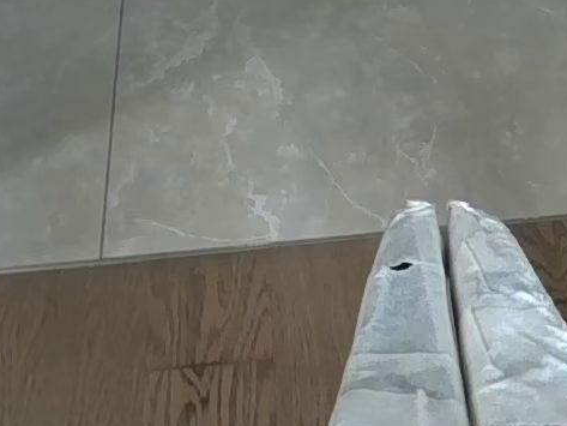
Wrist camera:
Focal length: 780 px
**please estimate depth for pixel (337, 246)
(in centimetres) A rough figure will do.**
84 centimeters

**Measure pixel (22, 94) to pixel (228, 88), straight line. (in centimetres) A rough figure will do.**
25 centimeters

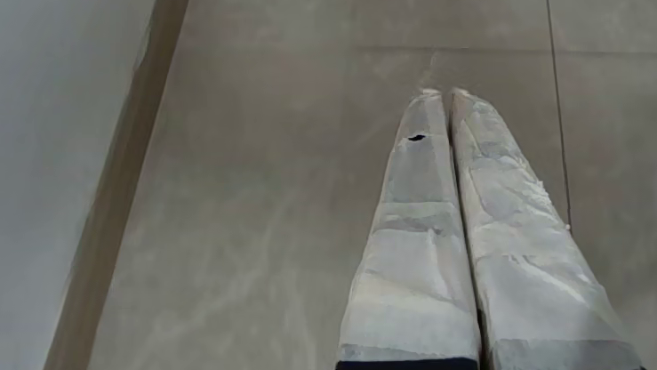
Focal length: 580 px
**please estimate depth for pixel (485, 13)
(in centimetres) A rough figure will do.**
90 centimeters

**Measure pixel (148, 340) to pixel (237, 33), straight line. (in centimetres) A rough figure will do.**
48 centimeters

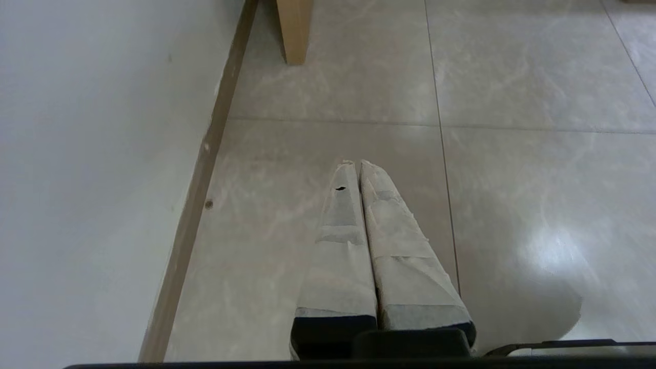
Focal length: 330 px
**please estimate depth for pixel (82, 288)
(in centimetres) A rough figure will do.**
46 centimeters

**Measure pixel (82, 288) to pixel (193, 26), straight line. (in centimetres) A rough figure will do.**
58 centimeters

